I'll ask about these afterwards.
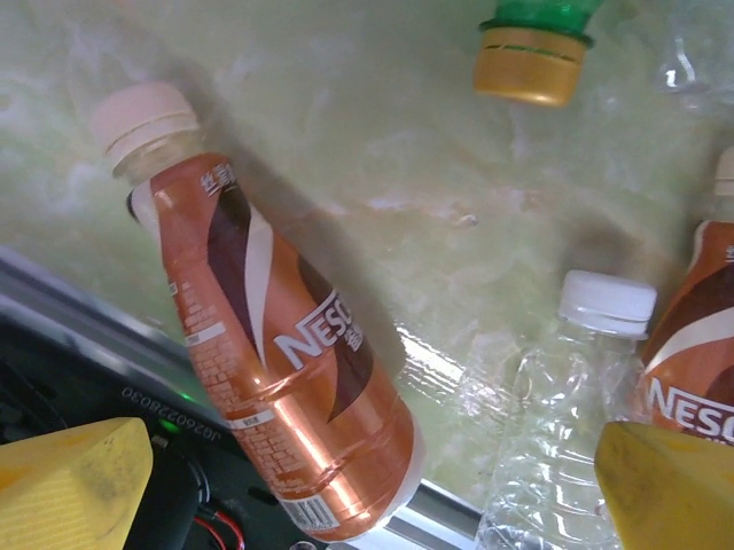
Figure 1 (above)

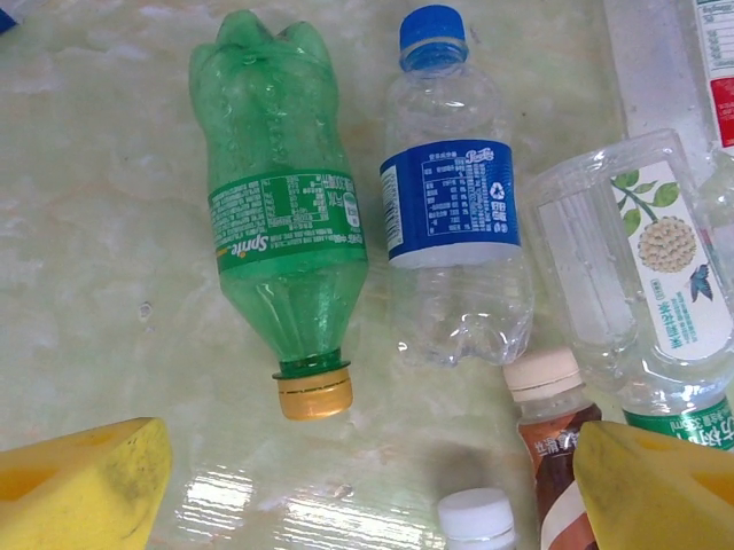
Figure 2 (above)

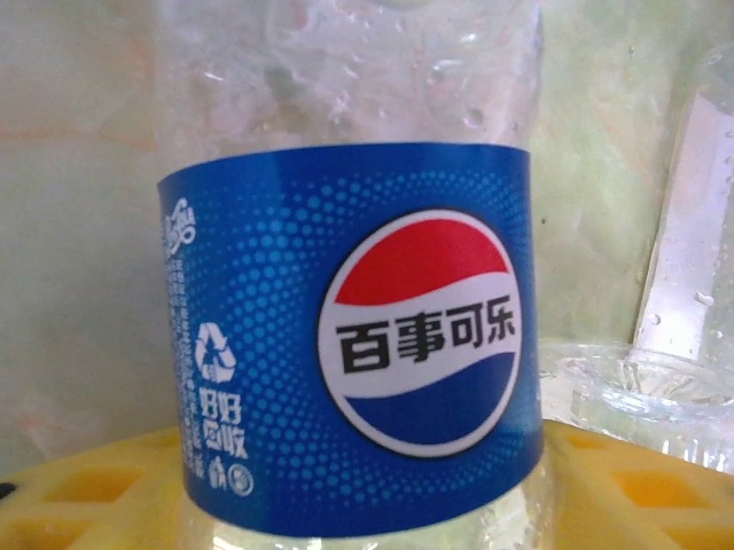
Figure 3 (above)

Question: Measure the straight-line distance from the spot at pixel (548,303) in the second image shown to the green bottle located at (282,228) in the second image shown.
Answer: about 5.6 inches

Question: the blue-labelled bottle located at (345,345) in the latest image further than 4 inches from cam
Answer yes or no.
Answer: no

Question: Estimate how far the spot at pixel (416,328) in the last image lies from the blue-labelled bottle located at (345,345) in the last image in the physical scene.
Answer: about 0.3 inches

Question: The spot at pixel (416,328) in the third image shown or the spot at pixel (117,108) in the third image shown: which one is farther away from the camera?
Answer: the spot at pixel (117,108) in the third image shown

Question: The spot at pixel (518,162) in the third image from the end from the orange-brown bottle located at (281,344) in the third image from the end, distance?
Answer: about 4.4 inches

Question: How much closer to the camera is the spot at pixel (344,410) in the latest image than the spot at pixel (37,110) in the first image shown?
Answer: 4.7 inches

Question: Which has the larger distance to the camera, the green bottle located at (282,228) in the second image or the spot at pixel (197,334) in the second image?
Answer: the spot at pixel (197,334) in the second image

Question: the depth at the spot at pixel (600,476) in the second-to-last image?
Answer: about 3.4 inches

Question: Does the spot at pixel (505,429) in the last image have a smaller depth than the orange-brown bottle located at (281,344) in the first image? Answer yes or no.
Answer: yes

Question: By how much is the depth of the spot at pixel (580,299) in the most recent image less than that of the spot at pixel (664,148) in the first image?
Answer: 0.9 inches

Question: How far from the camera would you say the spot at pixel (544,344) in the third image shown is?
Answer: about 5.6 inches

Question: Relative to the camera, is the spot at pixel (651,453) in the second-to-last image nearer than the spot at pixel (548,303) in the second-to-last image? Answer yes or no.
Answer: yes

